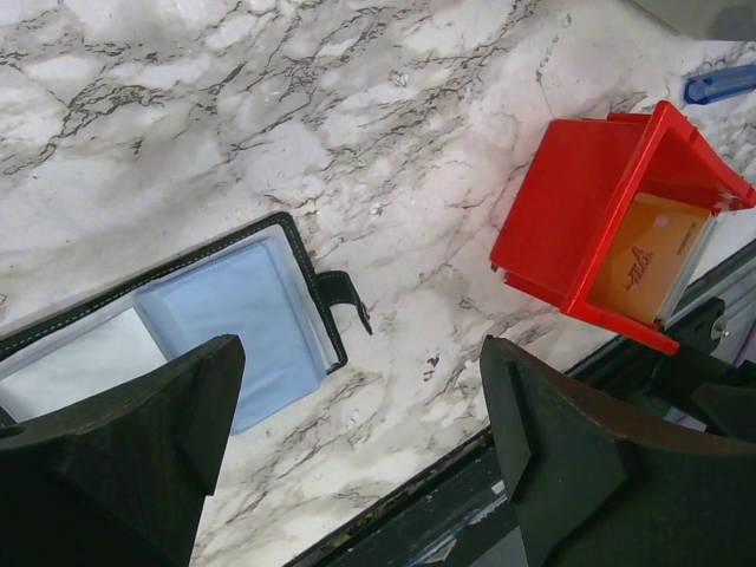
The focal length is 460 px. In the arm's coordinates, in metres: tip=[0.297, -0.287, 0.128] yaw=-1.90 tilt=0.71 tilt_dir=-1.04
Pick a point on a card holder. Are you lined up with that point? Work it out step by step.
Card holder: pixel (251, 284)
Spot straight below the gripper: (268, 265)
Gap right in the image ≈ -0.010 m
Gap up in the image ≈ -0.009 m
Image right, in the arm's axes = (cos(yaw), sin(yaw)) = (cos(-1.90), sin(-1.90)) = (-0.323, -0.946)
Image up, in the arm's axes = (-sin(yaw), cos(yaw)) = (0.946, -0.323)
Move = gap right × image right + gap up × image up = -0.010 × (-0.323, -0.946) + (-0.009) × (0.946, -0.323) = (-0.005, 0.012) m
New position = tip + move = (0.297, -0.287) + (-0.005, 0.012) = (0.292, -0.275) m
Length of the move = √((-0.005)² + 0.012²) = 0.013 m
Lined up (within 0.02 m)? 0.013 < 0.02, so yes
